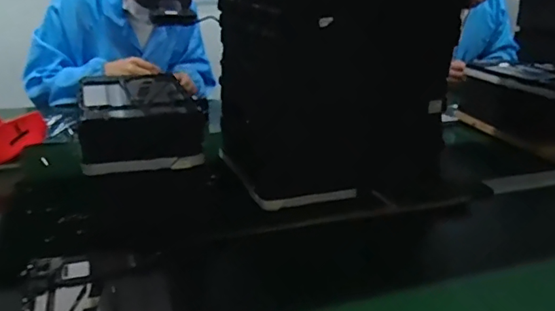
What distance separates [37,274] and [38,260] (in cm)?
2.3

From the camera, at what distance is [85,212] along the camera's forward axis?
700 mm

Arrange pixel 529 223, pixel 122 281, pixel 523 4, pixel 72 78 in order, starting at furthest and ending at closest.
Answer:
1. pixel 523 4
2. pixel 72 78
3. pixel 529 223
4. pixel 122 281

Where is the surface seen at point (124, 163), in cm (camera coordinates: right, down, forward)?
(-19.3, 0.9, 63.6)

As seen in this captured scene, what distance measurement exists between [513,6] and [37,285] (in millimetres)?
2229

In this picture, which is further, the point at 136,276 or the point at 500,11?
the point at 500,11

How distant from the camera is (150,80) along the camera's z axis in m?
0.834

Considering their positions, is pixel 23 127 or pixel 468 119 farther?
pixel 468 119

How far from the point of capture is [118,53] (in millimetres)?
1371

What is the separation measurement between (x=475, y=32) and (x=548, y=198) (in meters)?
0.968

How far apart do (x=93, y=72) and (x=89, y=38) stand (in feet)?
0.373

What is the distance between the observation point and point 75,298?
1.740ft

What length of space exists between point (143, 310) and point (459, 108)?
37.70 inches

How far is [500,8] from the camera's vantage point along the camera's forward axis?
1702 millimetres

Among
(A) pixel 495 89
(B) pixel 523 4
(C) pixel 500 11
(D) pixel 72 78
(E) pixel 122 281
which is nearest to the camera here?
(E) pixel 122 281

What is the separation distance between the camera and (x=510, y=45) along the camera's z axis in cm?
168.1

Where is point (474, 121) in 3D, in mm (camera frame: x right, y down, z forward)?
(443, -77, 1137)

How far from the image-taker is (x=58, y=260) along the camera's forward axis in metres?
0.584

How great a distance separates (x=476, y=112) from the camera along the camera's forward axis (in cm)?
118.6

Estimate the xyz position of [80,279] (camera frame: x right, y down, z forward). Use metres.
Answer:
(-0.217, 0.137, 0.556)

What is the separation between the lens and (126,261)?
23.20 inches

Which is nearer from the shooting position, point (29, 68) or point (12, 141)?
point (12, 141)

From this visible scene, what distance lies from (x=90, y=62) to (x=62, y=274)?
33.74 inches
